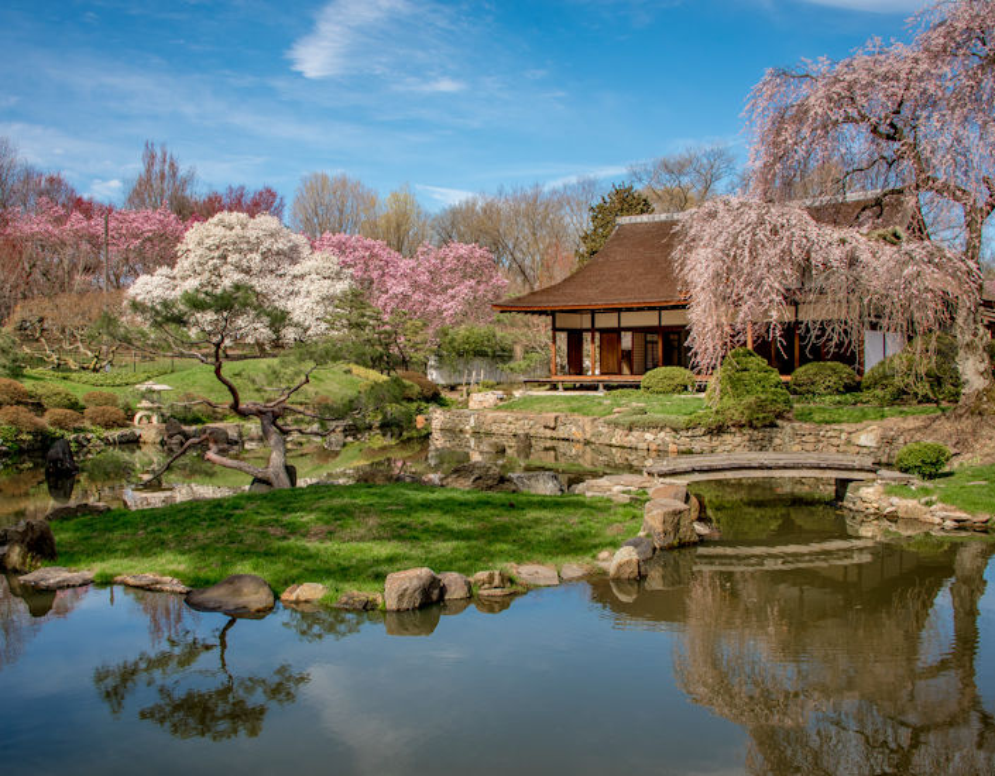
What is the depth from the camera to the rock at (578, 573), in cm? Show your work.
Edge pixels: (559, 573), (593, 569)
Real size across the view ~ 38.2 cm
Apparent size = sqrt((593 - 559)**2 + (573 - 569)**2) = 34 px
Focal length ~ 740 px
Depth = focal length * real size / apparent size = 740 * 38.2 / 34 = 831.4 cm
